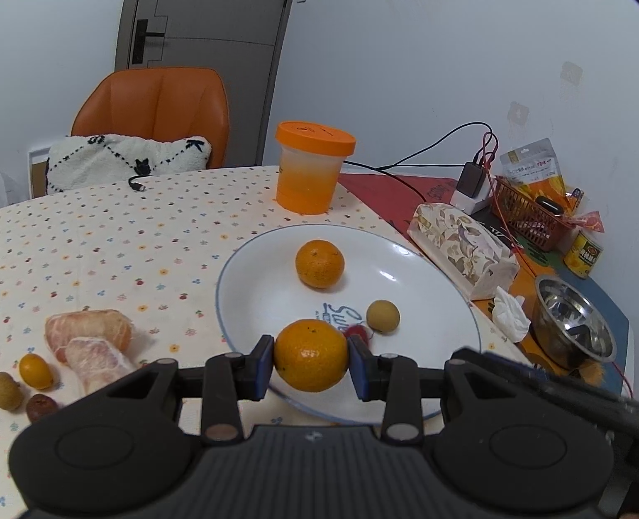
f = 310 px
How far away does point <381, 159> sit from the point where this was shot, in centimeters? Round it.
105 cm
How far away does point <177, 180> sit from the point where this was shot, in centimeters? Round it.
41 cm
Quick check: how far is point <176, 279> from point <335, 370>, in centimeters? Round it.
18 cm
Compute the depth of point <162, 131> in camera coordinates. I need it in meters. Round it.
0.73 m
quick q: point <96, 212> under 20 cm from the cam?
No
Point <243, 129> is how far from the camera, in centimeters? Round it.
161 cm
